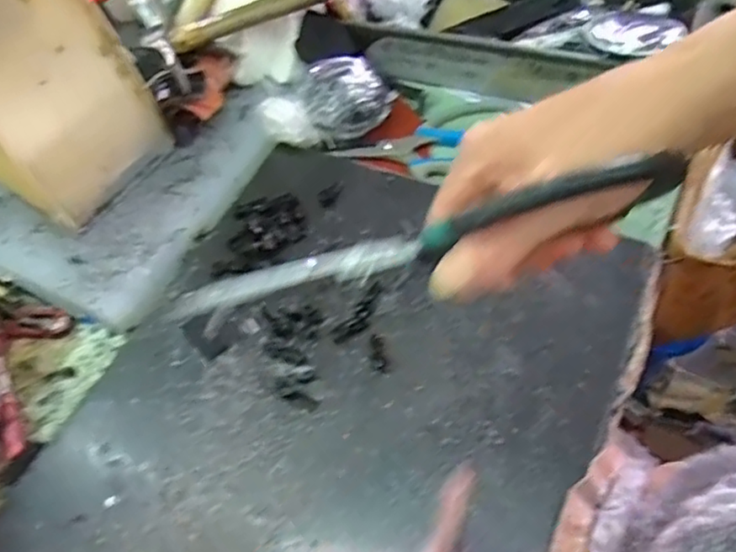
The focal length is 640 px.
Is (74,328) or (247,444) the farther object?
(74,328)

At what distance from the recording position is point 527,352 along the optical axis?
0.394 meters

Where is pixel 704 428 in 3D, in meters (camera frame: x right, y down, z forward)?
(0.560, 0.254, 1.068)

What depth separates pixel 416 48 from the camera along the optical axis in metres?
0.574

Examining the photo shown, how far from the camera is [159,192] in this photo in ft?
1.691

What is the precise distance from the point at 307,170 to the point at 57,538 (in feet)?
1.011

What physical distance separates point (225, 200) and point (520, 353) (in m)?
0.258

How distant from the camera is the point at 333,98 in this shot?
517 millimetres

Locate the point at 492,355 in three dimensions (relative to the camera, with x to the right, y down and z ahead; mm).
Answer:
(76, 49, 394)

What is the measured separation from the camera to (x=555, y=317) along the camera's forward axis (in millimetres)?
405

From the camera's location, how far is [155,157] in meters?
0.532

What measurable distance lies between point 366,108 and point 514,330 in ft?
0.759

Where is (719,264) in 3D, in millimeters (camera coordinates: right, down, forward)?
(259, -8, 473)

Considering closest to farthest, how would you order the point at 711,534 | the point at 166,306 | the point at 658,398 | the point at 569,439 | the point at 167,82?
the point at 711,534
the point at 569,439
the point at 166,306
the point at 167,82
the point at 658,398

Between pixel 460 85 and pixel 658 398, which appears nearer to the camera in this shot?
pixel 460 85

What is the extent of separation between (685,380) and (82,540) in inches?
38.90

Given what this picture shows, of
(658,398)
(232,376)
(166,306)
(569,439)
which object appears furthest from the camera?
(658,398)

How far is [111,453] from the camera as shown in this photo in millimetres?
394

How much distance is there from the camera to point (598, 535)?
330 mm

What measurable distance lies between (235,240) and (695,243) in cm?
34.0

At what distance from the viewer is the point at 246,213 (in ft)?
1.613

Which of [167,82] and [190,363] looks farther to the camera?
[167,82]

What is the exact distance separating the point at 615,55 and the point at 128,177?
394 mm
